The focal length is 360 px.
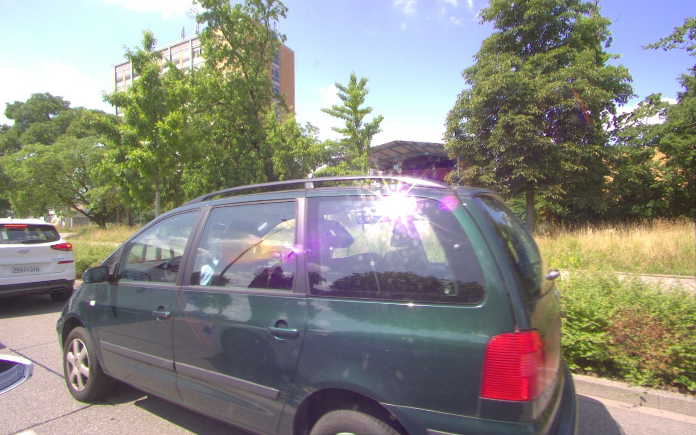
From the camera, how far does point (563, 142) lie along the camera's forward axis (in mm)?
13150

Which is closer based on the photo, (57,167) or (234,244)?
(234,244)

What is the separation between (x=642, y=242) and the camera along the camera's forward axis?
10.9 meters

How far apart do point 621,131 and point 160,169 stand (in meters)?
20.4

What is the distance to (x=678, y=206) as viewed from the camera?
17594 mm

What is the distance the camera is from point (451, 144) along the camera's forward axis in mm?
14369

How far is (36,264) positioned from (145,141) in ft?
11.4

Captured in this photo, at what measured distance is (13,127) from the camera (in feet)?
190

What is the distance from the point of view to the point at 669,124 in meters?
15.5

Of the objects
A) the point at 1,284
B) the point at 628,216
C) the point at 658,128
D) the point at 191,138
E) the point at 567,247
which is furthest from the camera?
the point at 628,216

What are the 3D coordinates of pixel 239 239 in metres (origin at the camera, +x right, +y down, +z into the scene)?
(-0.79, 0.10, 2.60)

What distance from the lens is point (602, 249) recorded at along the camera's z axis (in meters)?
9.59

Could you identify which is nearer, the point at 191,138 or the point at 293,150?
the point at 191,138

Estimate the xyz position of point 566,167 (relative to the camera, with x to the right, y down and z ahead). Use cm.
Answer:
(774, -194, 1266)

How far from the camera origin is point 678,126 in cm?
1535

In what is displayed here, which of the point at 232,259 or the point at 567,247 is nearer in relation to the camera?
the point at 232,259

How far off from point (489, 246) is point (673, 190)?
65.2 feet

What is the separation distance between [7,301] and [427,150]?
148 feet

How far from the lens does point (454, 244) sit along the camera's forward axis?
5.08ft

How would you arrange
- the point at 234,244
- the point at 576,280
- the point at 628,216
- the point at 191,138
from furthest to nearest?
1. the point at 628,216
2. the point at 191,138
3. the point at 576,280
4. the point at 234,244

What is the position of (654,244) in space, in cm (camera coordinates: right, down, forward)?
(918, 59, 1068)

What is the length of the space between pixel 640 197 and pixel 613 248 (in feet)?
46.1

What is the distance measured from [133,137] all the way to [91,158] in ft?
80.7
